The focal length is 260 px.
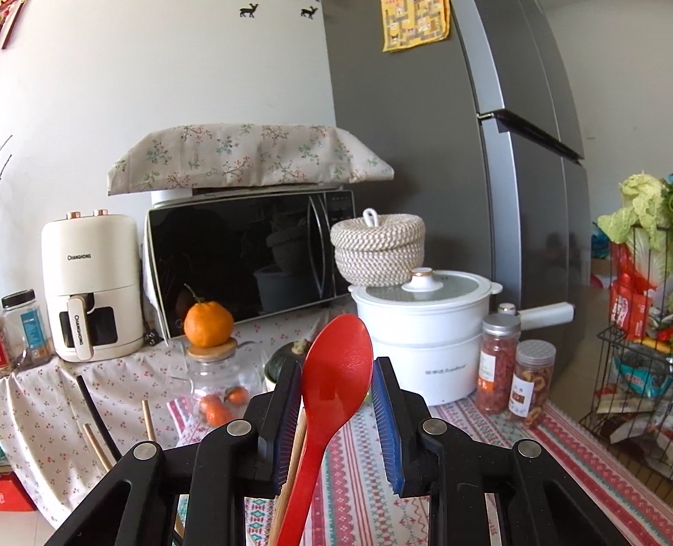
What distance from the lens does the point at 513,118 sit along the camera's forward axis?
561 millimetres

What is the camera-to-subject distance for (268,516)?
265 mm

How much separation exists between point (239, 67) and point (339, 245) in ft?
2.535

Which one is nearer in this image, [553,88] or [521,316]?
[521,316]

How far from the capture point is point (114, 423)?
1.581 feet

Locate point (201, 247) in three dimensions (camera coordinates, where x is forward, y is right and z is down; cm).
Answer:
(54.4, -25.0, -4.9)

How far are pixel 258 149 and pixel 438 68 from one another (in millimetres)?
486

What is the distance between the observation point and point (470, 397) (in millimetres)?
457

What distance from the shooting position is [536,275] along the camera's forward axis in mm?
642

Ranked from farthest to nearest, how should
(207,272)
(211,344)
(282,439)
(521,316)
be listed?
(207,272) → (521,316) → (211,344) → (282,439)

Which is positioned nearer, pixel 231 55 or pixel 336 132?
pixel 336 132

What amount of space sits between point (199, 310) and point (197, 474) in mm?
437

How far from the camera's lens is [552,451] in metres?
0.287

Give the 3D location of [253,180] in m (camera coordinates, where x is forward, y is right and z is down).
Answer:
(0.576, -0.160, -0.180)

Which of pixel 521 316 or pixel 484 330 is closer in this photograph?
pixel 484 330

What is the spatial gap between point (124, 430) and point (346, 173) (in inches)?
29.45

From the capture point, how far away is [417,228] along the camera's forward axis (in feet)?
1.638

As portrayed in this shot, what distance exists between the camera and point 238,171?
1.797 ft

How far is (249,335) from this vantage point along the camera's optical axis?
641 millimetres

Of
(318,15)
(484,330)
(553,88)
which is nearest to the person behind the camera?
(484,330)

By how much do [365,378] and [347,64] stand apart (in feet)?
3.562

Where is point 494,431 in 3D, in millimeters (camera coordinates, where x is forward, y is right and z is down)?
(363, 226, 224)

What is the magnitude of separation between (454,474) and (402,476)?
1.3 centimetres
